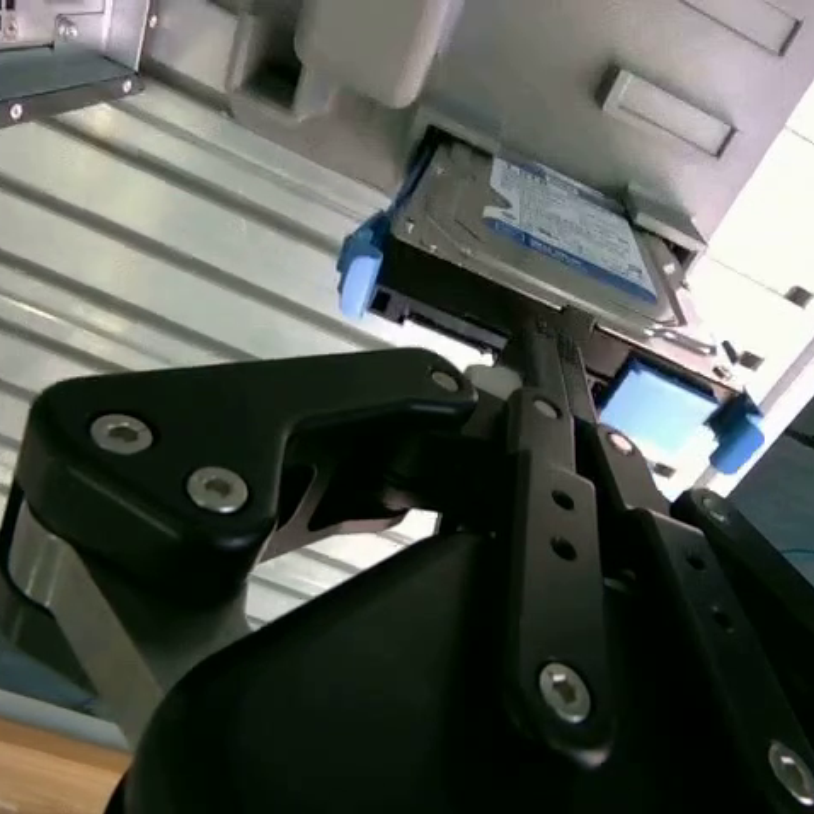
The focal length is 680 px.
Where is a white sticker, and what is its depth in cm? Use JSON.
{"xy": [554, 217], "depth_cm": 22.9}
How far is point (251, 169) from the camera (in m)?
0.307
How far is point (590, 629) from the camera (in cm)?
7.3
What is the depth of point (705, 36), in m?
0.263
